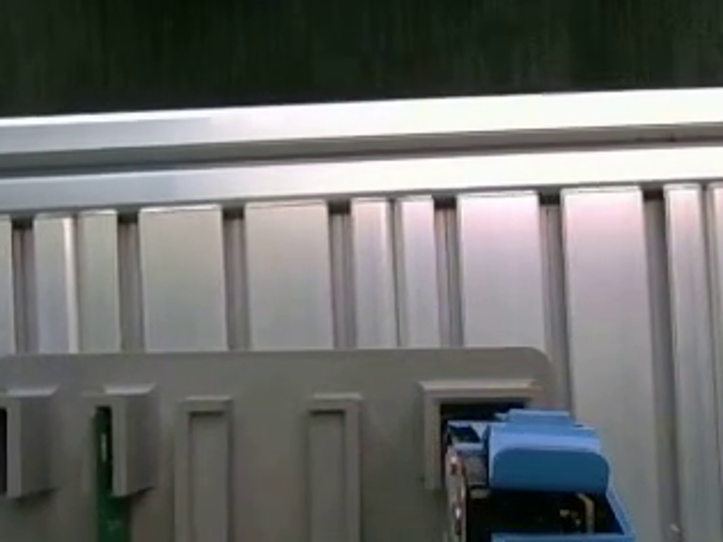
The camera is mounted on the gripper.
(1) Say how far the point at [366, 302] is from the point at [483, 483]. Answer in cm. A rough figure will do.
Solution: Approximately 22 cm.
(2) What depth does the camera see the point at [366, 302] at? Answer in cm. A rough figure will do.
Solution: Approximately 34 cm.
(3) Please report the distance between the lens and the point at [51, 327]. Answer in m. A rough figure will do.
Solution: Approximately 0.35 m.
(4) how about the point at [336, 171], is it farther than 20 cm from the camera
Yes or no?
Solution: Yes.
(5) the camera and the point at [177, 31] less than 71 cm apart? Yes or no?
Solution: No.
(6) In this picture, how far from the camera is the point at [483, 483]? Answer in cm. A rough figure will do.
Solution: Approximately 13 cm.
